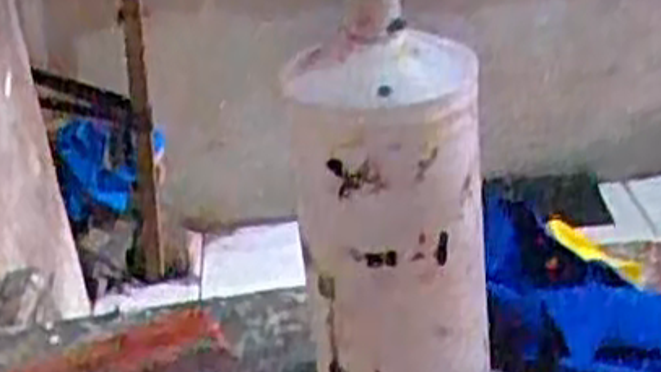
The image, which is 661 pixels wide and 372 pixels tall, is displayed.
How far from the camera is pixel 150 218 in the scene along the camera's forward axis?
2.079 m

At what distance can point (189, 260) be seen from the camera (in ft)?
6.898

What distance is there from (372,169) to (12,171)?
664 mm

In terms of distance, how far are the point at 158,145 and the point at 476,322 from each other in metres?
1.574

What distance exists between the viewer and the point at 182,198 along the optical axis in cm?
229.3

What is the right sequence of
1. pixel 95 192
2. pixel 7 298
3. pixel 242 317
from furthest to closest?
1. pixel 95 192
2. pixel 7 298
3. pixel 242 317

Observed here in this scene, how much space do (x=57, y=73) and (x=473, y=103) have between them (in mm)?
1680

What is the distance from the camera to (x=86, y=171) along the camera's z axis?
197.3 centimetres

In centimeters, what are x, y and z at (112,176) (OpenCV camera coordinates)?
(-36.8, -1.6, 202.1)

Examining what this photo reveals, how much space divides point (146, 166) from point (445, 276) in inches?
62.55

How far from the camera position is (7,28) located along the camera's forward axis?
107.0cm

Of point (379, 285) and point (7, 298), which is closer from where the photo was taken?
point (379, 285)

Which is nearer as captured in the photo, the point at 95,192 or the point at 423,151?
the point at 423,151

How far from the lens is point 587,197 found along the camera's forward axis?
214.8 cm

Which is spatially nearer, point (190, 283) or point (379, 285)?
point (379, 285)

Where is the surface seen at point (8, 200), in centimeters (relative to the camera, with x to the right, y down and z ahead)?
(-28.1, 1.3, 104.8)

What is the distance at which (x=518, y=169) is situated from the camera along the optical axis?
189.3 cm

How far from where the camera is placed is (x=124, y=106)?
1.991 metres

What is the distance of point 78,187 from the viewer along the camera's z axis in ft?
6.584

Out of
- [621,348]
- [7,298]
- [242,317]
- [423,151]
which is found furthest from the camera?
[7,298]

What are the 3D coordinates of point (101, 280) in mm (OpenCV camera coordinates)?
(-401, 166, 2085)

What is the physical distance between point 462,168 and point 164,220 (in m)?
1.635

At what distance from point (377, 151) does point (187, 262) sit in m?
1.688
